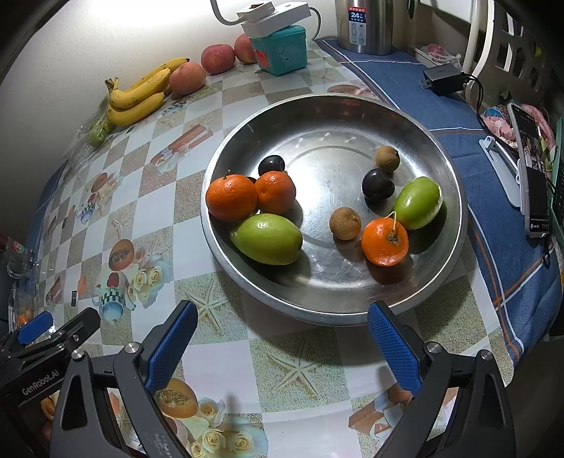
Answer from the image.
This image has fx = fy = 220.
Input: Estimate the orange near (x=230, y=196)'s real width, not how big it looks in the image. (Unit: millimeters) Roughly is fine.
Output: 39 millimetres
